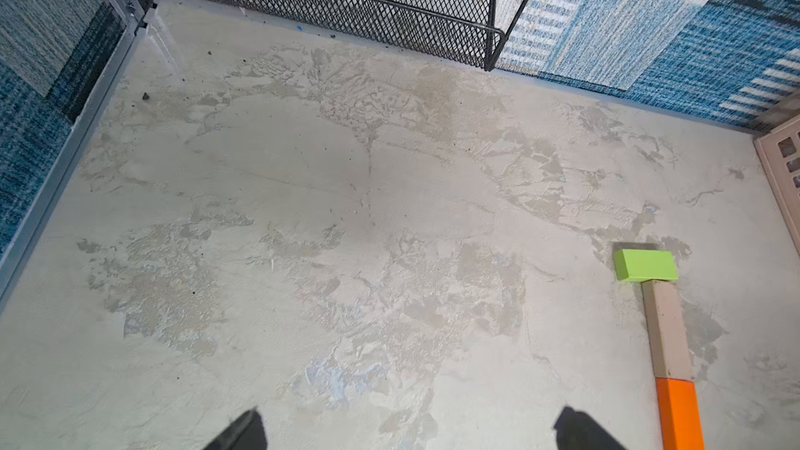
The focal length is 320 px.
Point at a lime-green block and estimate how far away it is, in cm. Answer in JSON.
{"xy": [640, 263], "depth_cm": 33.5}
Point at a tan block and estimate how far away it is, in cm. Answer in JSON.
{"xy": [672, 364], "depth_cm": 30.9}
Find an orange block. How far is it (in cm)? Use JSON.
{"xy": [681, 426], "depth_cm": 29.0}
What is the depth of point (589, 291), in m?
0.33
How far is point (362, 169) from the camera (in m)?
0.33
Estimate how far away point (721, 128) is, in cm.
44.9
